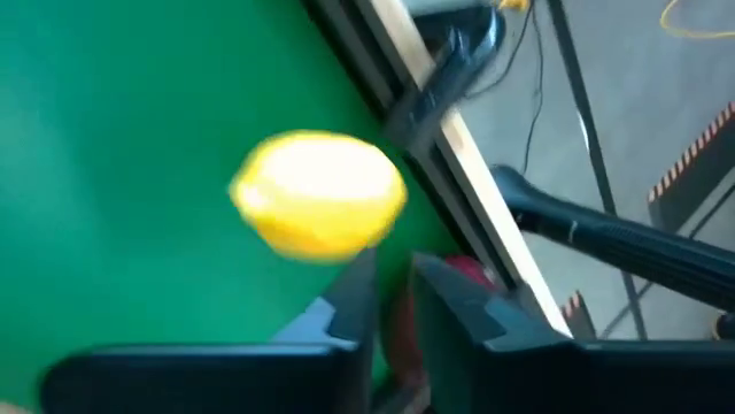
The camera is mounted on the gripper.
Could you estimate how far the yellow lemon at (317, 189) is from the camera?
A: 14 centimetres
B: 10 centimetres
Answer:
A
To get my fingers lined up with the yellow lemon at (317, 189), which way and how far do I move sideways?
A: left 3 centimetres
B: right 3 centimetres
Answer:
A
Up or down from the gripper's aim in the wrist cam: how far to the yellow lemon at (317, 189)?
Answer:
Up 1 centimetre.
